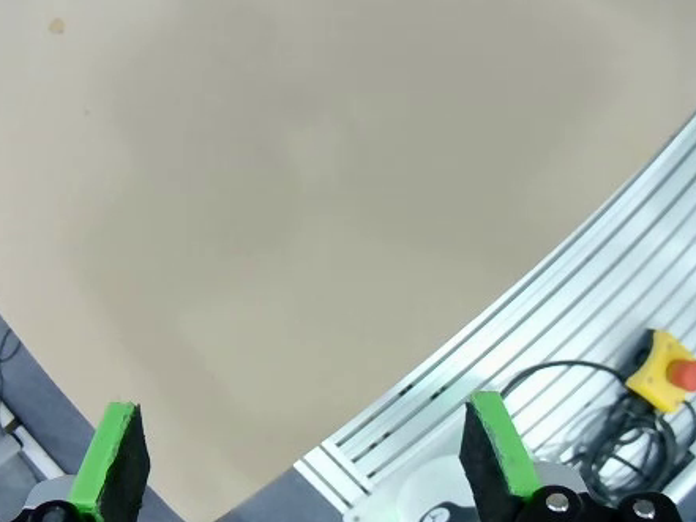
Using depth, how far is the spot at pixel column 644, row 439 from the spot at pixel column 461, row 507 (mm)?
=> 304 millimetres
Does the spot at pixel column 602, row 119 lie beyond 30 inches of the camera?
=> nope
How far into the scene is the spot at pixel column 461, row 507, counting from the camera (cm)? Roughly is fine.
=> 58 centimetres
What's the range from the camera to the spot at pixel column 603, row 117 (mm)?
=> 505 millimetres
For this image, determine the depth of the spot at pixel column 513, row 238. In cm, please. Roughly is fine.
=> 52 centimetres
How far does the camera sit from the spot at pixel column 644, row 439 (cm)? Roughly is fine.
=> 69 centimetres
